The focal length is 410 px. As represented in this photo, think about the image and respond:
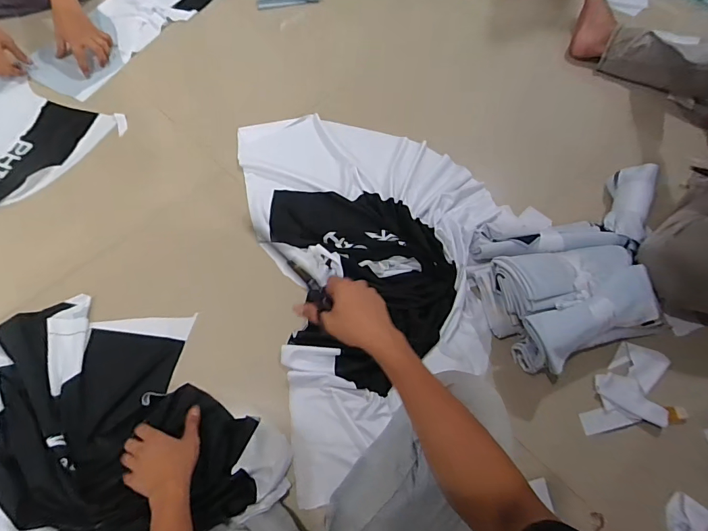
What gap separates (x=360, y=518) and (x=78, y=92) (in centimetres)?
113.2

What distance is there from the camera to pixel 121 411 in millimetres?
698

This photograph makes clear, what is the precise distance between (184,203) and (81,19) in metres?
0.58

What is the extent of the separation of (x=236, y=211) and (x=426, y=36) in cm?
107.8

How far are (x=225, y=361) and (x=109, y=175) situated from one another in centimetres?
52.7

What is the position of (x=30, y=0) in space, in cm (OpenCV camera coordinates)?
(-85.8, -70.4, 108.1)

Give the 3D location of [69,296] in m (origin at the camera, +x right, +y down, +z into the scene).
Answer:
(-0.548, 0.061, 0.786)

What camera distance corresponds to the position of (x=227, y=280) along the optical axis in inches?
31.34

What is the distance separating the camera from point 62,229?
860 millimetres

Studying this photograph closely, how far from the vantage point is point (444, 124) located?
5.150ft

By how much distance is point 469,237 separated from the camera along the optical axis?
844mm

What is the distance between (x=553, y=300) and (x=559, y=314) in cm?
2.7

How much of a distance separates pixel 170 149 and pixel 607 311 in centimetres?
99.6

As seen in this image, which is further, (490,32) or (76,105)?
(490,32)

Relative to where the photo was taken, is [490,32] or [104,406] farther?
[490,32]

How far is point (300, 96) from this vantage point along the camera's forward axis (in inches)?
45.29

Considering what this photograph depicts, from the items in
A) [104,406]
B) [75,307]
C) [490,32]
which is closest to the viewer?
[104,406]

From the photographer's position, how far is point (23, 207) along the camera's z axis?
87.0cm

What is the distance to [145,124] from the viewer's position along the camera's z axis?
39.10 inches

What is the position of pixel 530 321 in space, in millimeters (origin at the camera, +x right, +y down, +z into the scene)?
(313, 100, 721)

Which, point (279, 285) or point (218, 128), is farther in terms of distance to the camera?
point (218, 128)

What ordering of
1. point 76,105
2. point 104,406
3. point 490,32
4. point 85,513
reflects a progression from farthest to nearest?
point 490,32, point 76,105, point 104,406, point 85,513

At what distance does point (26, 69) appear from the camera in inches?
40.14
